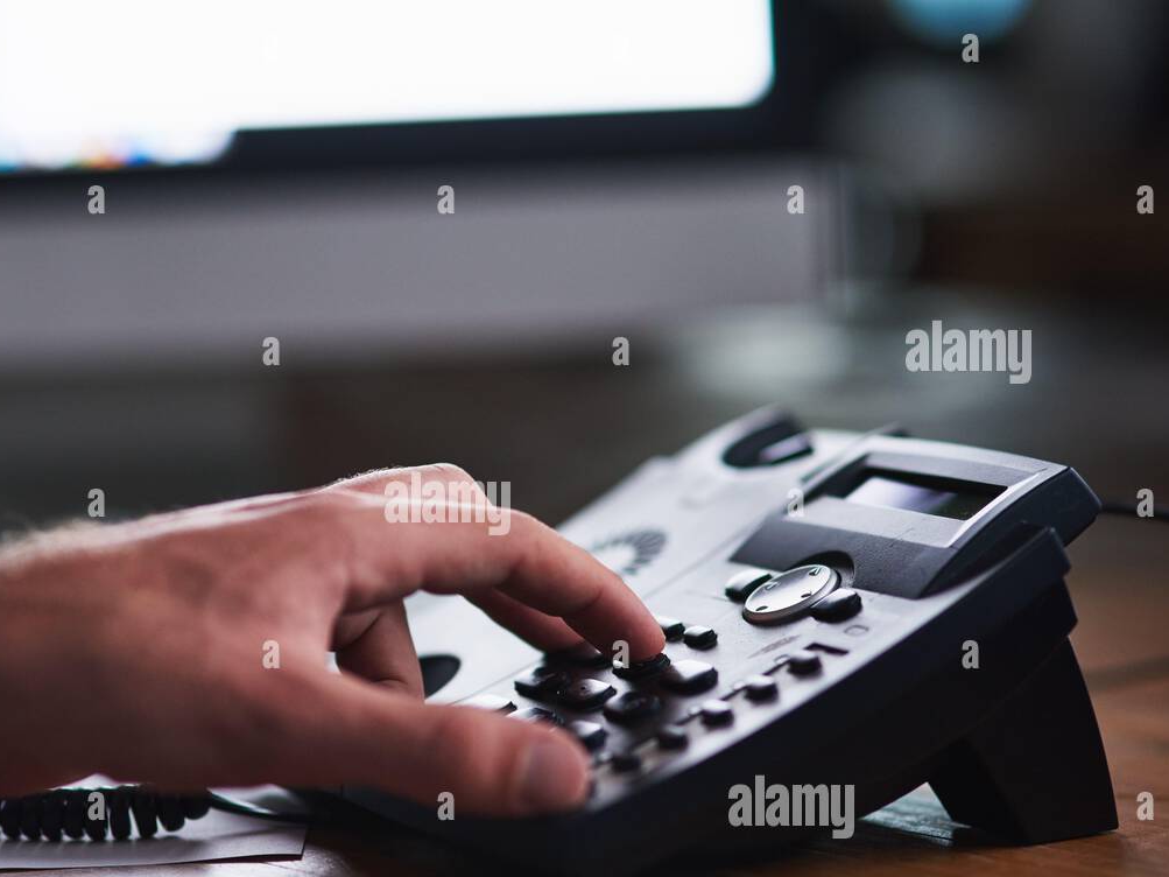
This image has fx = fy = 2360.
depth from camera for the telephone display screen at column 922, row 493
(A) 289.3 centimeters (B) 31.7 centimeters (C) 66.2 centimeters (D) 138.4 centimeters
(C) 66.2 centimeters

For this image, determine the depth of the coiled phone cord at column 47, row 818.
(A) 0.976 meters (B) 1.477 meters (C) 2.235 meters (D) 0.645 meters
(D) 0.645 meters

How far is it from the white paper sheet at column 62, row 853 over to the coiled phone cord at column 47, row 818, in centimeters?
1.7 centimeters.

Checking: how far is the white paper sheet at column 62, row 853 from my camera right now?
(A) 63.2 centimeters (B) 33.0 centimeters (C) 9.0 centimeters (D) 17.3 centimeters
(A) 63.2 centimeters

